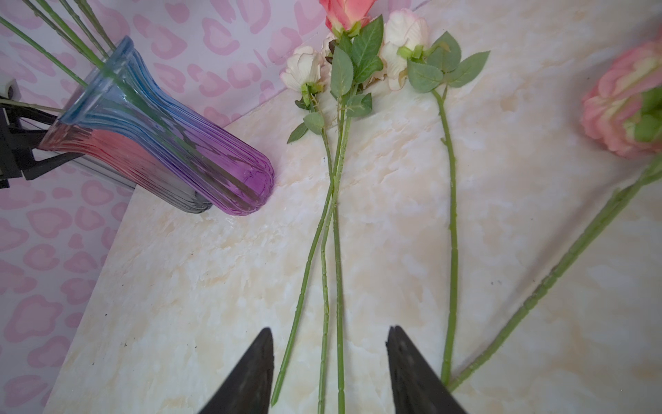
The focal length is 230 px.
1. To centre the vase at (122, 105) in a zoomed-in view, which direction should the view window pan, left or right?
left
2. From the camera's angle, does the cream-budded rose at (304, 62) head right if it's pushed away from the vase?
yes
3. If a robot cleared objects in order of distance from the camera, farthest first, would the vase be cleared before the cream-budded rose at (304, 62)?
no
